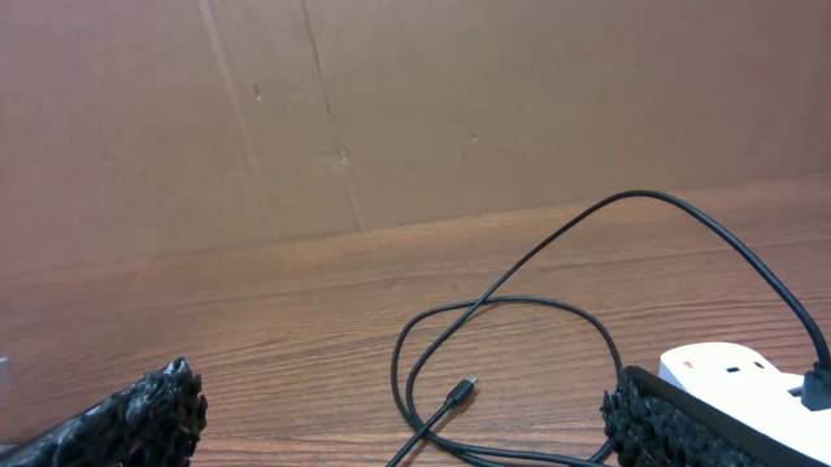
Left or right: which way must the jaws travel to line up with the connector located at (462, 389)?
Right
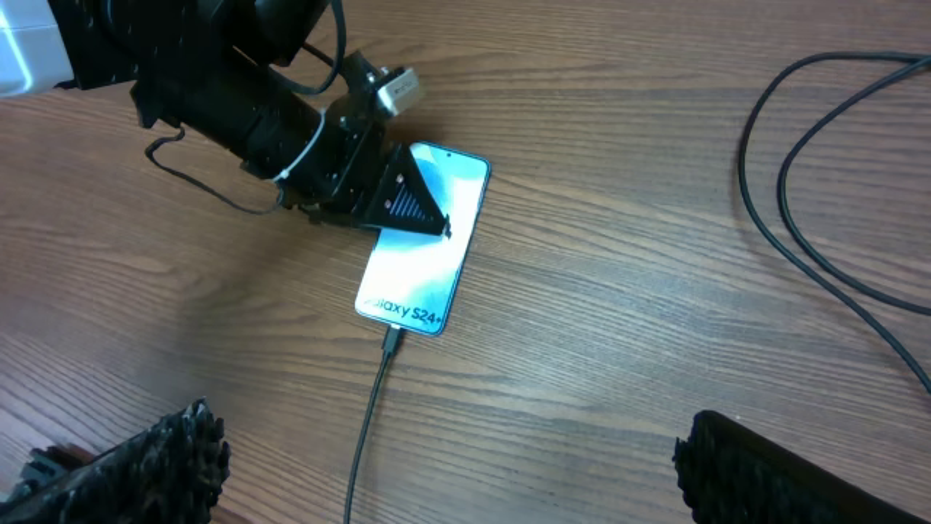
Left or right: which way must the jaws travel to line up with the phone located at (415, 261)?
Left
